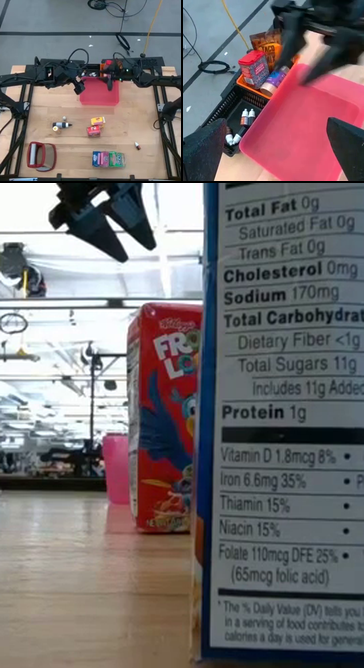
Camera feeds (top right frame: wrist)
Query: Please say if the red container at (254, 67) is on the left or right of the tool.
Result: Left
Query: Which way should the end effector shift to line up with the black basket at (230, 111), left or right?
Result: Left
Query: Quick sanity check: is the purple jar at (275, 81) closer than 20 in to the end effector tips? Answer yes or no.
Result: Yes
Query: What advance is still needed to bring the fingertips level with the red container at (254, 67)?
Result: 31.5 cm
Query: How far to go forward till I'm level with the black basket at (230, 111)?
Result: 31.3 cm
